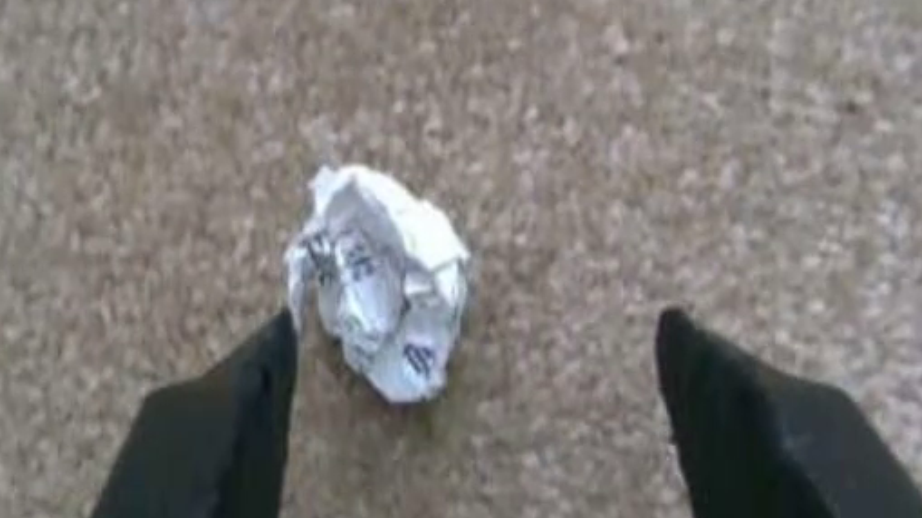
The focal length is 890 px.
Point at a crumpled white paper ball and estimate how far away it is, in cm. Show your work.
Location: (381, 278)
Opposite edges: (285, 253), (465, 314)
Size in the image = √((465 - 285)² + (314 - 253)²) = 190 px
Actual size ≈ 3.2 cm
Depth = focal length × actual size / size in the image = 890 × 3.2 / 190 = 15.0 cm
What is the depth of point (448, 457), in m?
0.15
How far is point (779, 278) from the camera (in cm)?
16.1
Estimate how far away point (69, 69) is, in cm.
16.3
